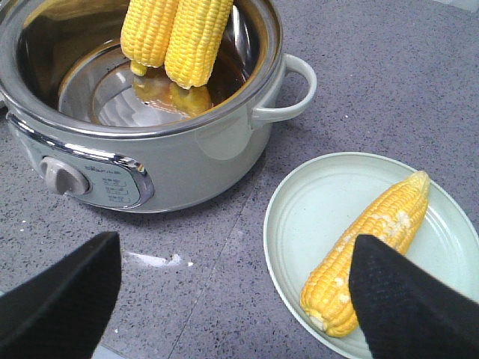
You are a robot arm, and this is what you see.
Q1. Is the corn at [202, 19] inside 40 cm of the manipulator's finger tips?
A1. Yep.

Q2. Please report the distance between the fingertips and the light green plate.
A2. 26.7 cm.

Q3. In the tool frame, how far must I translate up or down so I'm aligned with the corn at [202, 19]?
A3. Up 7.6 cm.

